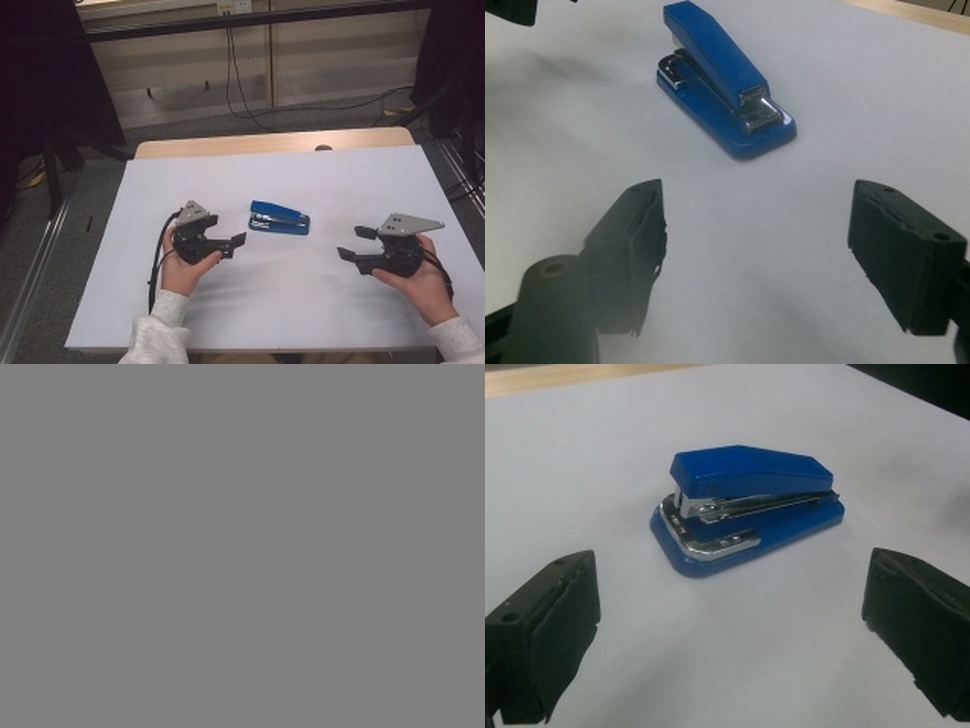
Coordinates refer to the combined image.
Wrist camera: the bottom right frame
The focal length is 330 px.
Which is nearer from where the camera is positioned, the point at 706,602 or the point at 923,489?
the point at 706,602

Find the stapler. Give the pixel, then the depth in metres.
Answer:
(749, 504), 0.199 metres

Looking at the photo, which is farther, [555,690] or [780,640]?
[780,640]

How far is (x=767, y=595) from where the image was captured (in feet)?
0.624

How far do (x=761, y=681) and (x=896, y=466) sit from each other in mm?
267

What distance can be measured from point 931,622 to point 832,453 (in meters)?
0.274

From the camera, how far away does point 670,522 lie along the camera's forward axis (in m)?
0.186

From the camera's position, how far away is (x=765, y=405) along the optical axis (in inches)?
14.39

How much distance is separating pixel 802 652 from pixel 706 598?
5.6 cm

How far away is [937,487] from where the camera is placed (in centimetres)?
31.8

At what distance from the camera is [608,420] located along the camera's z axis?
0.278m

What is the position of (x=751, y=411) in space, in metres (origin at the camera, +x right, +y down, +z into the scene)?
(0.024, -0.140, 0.346)

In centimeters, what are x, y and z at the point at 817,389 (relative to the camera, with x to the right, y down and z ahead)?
(11.5, -20.2, 43.4)

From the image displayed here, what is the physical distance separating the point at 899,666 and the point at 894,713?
26 mm

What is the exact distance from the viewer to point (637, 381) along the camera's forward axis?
341 millimetres

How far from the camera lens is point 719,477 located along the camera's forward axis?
162mm

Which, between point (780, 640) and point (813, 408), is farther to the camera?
point (813, 408)

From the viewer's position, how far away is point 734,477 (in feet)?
0.551
